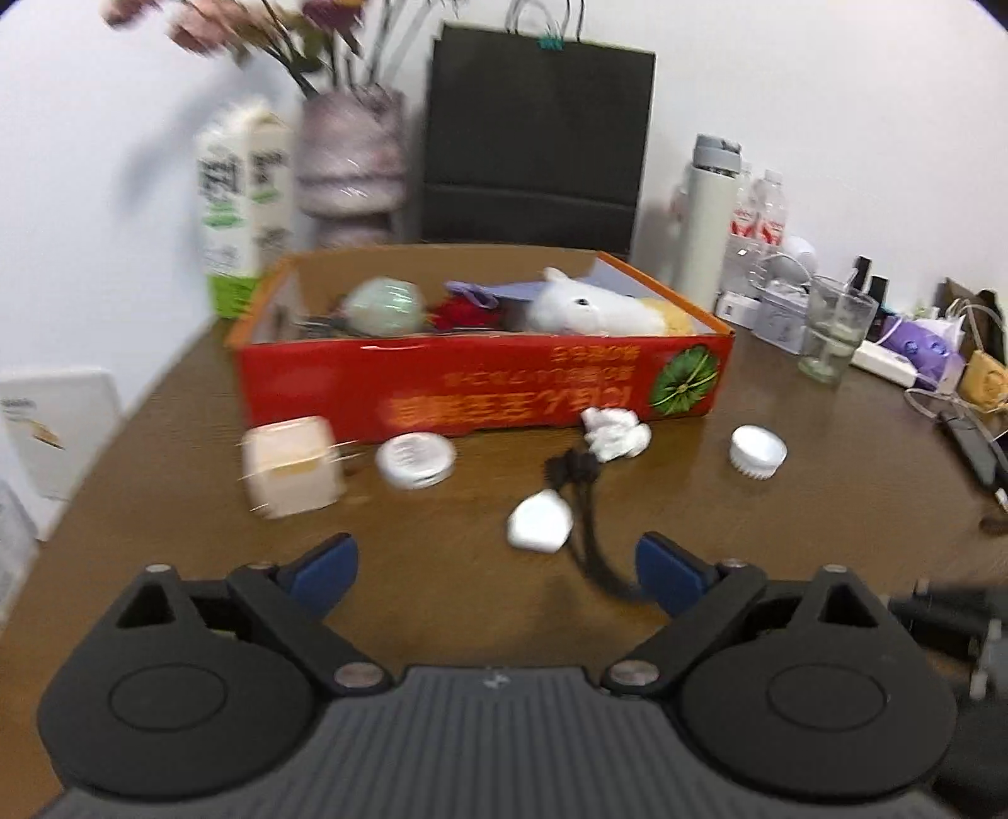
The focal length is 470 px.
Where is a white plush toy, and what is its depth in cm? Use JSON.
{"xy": [568, 305], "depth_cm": 27.4}
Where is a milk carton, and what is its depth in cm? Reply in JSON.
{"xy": [243, 155], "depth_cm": 33.0}
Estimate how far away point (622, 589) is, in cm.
19.9
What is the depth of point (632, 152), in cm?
45.5
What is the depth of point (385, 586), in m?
0.19
